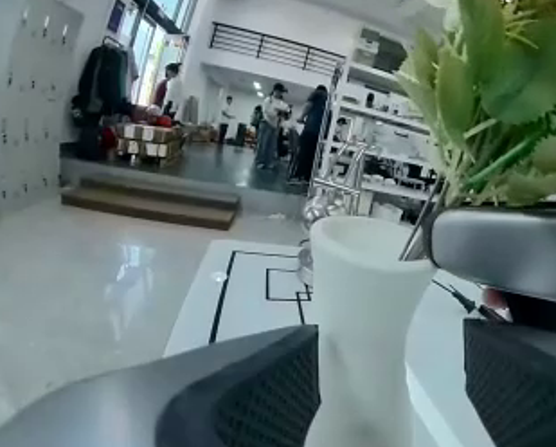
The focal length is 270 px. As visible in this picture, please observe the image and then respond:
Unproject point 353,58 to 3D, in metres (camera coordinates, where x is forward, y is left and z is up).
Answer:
(2.550, -0.700, 1.786)

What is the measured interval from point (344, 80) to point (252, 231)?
5.883 feet

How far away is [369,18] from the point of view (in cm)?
261.1

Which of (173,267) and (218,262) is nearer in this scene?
(218,262)

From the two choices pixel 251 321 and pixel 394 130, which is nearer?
pixel 251 321

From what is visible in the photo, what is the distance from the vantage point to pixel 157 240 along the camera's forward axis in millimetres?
2466

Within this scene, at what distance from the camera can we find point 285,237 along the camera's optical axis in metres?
2.85

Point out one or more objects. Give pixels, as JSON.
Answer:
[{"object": "white vase", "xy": [360, 354]}]

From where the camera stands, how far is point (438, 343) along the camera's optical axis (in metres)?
0.34

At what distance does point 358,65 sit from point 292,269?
258.5cm

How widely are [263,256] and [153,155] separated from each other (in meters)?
3.57

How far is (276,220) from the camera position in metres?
3.22

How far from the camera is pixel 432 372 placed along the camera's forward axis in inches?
11.52

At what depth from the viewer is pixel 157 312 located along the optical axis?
5.530 ft

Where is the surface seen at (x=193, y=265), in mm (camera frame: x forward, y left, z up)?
(2192, 643, -318)

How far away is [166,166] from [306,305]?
12.191ft

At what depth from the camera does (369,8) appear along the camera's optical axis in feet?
8.22

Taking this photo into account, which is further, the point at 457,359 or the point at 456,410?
the point at 457,359
